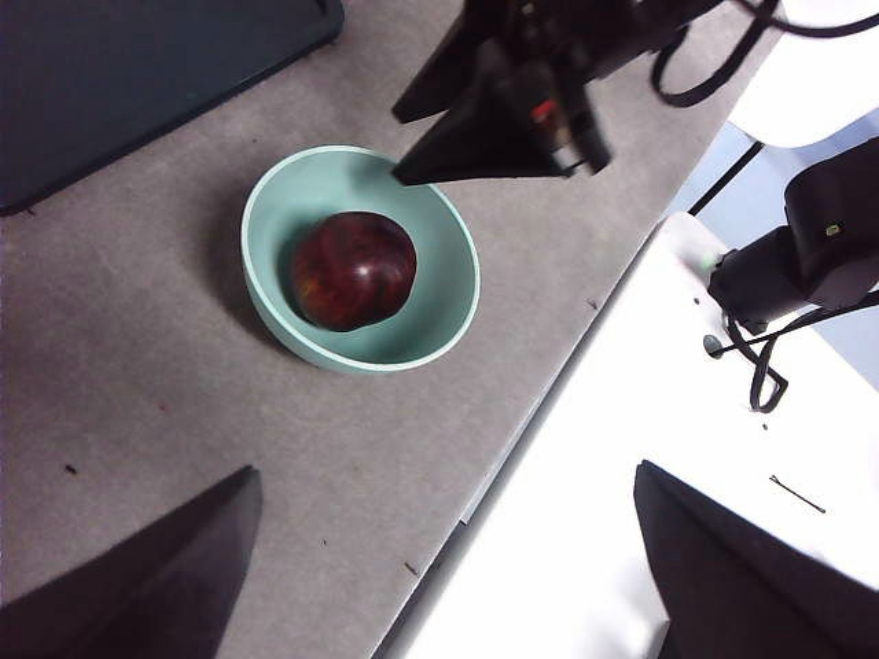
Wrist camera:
- Report the vector from the camera to the dark maroon plum as three numbers in cm, with axes x right, y down, z forward.
= (-4.5, -2.9, 28.9)
